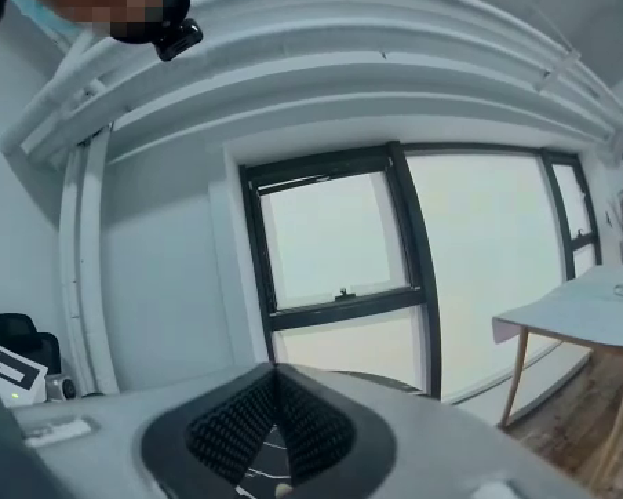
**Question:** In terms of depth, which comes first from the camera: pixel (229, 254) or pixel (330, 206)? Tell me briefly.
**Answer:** Pixel (229, 254) and pixel (330, 206) differ in depth, and the closer of them is pixel (229, 254).

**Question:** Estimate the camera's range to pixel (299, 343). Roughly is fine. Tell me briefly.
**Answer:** Looking through the camera, pixel (299, 343) is about 1102 mm away.

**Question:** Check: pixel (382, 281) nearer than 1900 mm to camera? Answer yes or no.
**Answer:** yes

